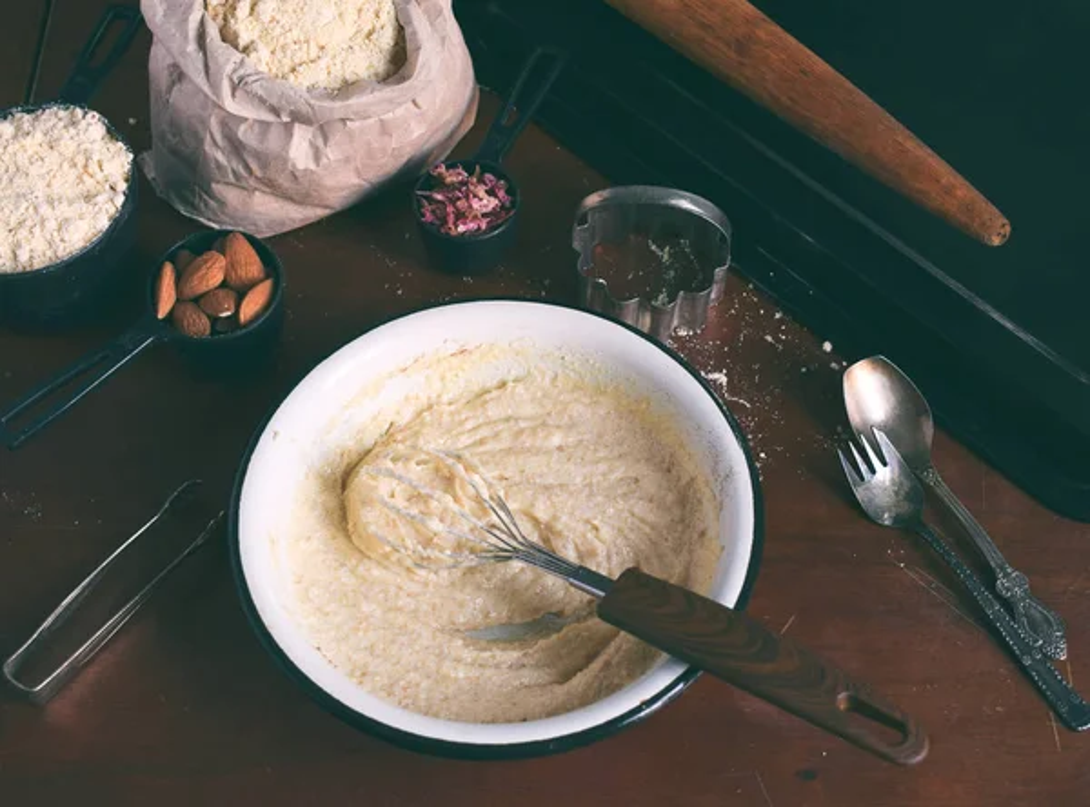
Looking through the camera, the metal spoon at column 912, row 444 is about 73 cm away.
Looking through the camera, the metal cookie cutter at column 669, row 246 is about 79 cm away.
Looking through the camera, the whisk is about 63 cm away.
